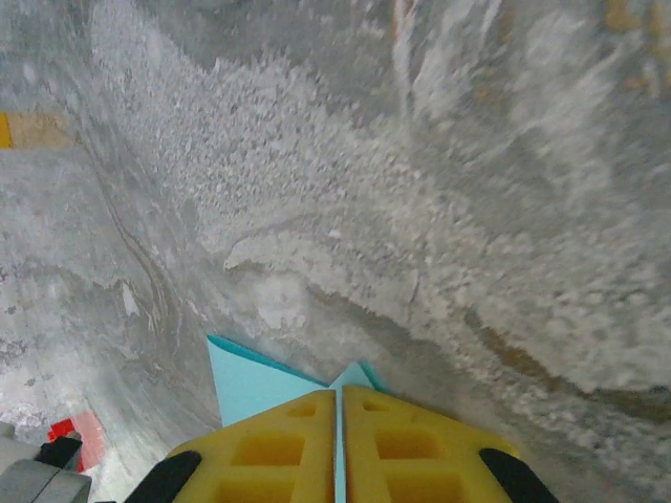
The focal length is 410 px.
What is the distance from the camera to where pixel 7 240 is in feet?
1.816

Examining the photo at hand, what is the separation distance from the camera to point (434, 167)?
6.8 centimetres

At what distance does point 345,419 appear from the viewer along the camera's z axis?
0.075 m

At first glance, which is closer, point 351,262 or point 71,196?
point 351,262

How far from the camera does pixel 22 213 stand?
41.0cm

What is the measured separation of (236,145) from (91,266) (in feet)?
0.627

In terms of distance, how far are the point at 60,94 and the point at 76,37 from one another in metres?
0.052

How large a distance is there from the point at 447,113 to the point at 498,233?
0.020 metres

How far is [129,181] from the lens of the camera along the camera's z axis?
17.2 centimetres

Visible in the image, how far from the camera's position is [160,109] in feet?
0.449

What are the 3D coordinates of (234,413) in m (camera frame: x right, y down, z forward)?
(-0.036, 0.056, 0.142)

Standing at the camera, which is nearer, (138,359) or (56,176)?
(138,359)

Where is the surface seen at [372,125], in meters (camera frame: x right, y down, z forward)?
(0.007, -0.023, 0.075)

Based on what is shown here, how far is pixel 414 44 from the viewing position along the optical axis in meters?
0.066

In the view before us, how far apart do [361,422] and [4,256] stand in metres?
0.743

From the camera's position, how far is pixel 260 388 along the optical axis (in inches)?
4.91

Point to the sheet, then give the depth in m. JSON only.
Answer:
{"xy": [252, 383], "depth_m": 0.127}

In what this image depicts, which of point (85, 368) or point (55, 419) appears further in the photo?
point (55, 419)
